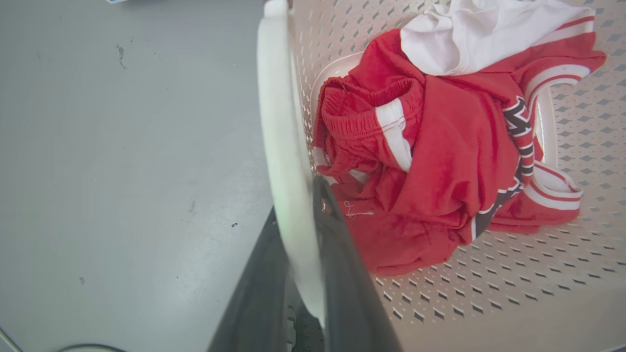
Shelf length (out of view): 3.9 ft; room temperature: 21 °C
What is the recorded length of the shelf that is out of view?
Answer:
3.9 ft
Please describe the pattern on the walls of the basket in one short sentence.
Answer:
The basket walls have rows of small perforated holes.
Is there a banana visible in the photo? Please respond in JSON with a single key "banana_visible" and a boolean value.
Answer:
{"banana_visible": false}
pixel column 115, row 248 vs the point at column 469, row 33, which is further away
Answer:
Pixel column 115, row 248.
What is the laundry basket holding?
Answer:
Red and white clothes
